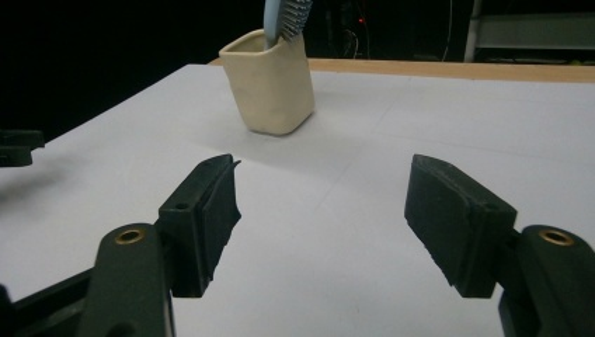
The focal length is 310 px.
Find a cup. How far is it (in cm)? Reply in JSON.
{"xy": [271, 83], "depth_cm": 33.3}
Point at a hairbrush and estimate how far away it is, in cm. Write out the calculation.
Pixel: (284, 16)
Edges: (264, 23), (305, 23)
Size in pixels = 305 - 264 = 41 px
Actual size: about 4.2 cm
Distance from the camera = focal length * actual size / size in pixels = 310 * 4.2 / 41 = 31.8 cm
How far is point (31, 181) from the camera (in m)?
0.42
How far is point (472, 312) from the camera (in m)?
0.19
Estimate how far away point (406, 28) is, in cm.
159.0
